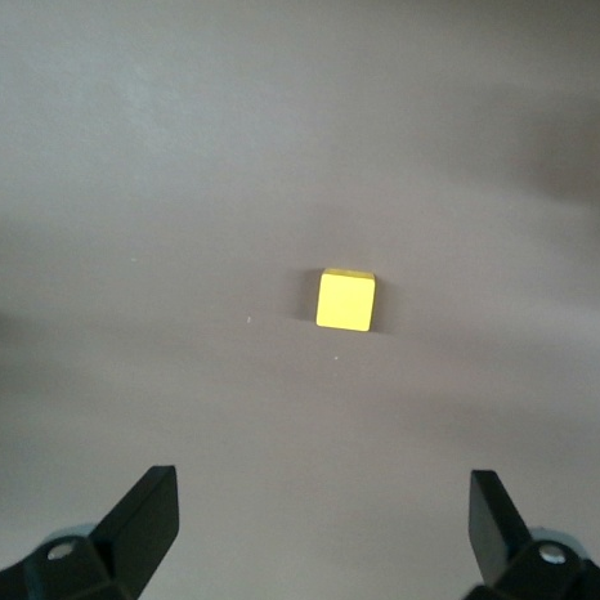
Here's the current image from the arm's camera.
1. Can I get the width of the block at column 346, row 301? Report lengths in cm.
5.1 cm
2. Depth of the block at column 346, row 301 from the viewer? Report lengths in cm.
45.8 cm
